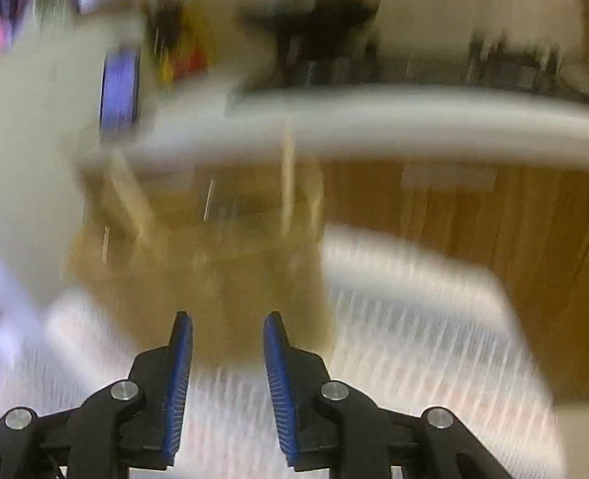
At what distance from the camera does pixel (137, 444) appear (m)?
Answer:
0.059 m from the camera.
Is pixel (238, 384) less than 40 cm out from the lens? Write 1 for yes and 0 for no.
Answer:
1
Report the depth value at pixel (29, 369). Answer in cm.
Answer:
Approximately 31.0 cm.
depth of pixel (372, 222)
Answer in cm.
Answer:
It's 54.7 cm away.
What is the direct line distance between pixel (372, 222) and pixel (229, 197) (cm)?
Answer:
Approximately 33.0 cm.
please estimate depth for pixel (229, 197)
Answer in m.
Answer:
About 0.267 m from the camera.
